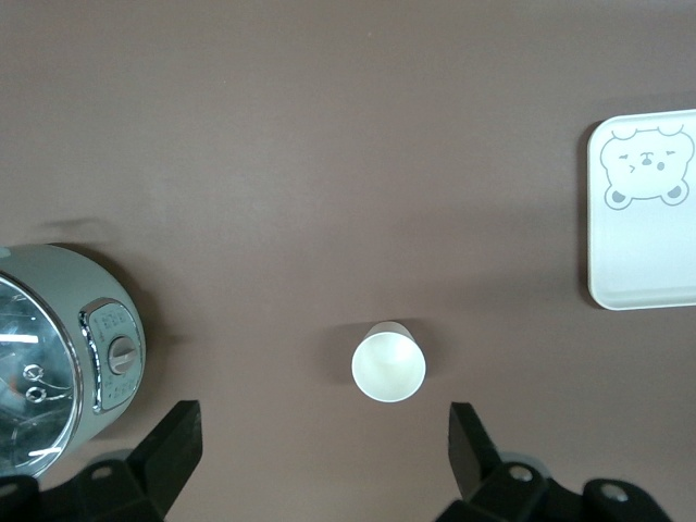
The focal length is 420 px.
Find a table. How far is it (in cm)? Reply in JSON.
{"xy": [327, 143], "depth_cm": 49.4}
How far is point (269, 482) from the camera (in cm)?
55.6
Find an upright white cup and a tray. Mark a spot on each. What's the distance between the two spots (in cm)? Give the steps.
Upright white cup: pixel (388, 365), depth ≈ 46.8 cm
Tray: pixel (643, 249), depth ≈ 48.8 cm
Gap across the image ≈ 32.7 cm
Depth gap = 48.8 - 46.8 = 2.0 cm
Distance = √(gap across the image² + depth gap²) = √(32.7² + 2.0²) = 32.8 cm
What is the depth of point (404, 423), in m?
0.536
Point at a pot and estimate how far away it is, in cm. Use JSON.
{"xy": [54, 363], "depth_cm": 45.8}
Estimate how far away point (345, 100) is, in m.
0.487
